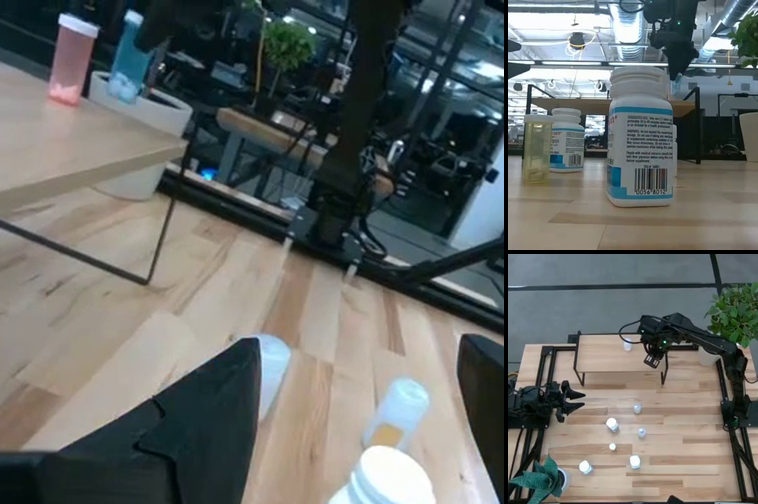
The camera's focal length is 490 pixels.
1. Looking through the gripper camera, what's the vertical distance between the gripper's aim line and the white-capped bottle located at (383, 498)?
Down: 120 mm
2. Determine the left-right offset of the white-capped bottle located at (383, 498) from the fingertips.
Right: 22 mm
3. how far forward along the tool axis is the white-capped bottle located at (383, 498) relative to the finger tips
80 mm
